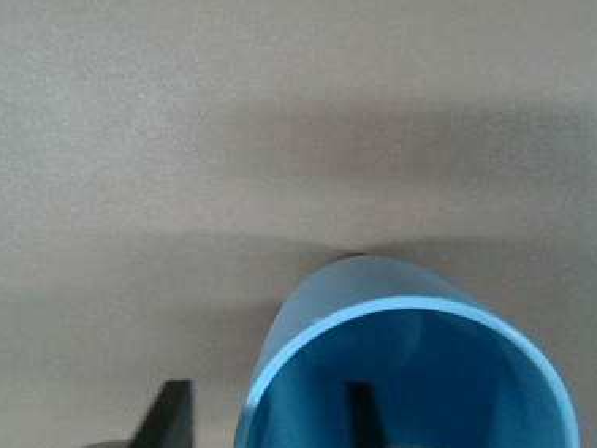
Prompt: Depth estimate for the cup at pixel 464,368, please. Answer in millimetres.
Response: about 196 mm

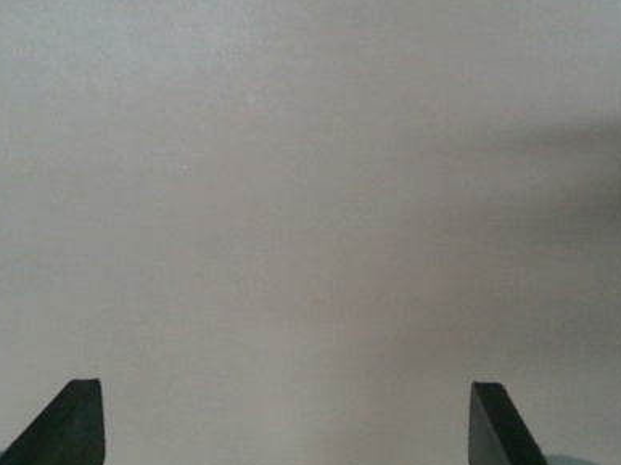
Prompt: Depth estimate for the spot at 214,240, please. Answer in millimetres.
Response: about 652 mm

